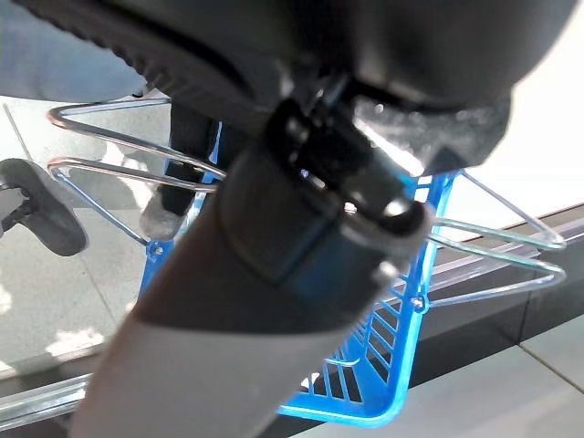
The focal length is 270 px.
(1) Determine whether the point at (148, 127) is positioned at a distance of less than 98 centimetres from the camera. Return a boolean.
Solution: true
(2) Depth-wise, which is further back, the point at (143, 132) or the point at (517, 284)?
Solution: the point at (517, 284)
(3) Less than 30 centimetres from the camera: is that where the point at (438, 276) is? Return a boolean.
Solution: false
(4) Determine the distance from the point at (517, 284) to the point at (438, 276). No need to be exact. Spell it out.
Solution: twenty-two centimetres
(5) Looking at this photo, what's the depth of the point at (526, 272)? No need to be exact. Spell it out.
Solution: sixty-five centimetres
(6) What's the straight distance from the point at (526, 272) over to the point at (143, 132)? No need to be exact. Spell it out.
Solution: eighty-seven centimetres
